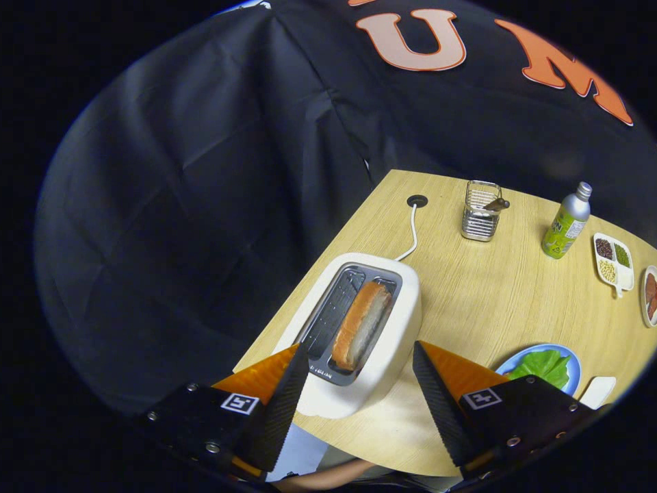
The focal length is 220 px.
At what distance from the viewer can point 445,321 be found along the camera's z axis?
0.327 metres

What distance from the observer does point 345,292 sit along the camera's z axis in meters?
0.265

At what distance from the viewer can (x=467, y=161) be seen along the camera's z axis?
2.007ft

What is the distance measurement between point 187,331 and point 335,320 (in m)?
0.663

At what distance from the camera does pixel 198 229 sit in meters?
0.627

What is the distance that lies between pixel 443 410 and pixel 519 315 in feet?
1.146

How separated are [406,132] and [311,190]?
1.517ft

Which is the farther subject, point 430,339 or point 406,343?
point 430,339

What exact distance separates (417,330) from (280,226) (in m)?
0.682

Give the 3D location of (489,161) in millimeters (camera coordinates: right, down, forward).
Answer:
(499, -325, 532)

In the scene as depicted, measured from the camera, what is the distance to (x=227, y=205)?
67.8cm

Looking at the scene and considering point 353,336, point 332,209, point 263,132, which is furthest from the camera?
point 332,209

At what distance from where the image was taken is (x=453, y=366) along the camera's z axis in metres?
0.090

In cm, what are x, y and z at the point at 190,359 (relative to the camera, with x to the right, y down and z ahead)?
(-52.8, 45.5, 60.8)

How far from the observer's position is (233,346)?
742 millimetres

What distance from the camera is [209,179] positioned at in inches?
24.00

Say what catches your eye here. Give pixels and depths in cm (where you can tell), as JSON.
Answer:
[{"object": "wooden table", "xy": [482, 301], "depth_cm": 31.9}, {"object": "green bottle", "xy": [567, 222]}, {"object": "metal wire basket", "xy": [480, 219]}, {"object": "toaster", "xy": [358, 335], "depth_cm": 17.9}, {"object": "white dish", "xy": [613, 263]}, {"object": "blue plate", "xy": [573, 366]}]

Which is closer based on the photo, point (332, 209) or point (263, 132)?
point (263, 132)
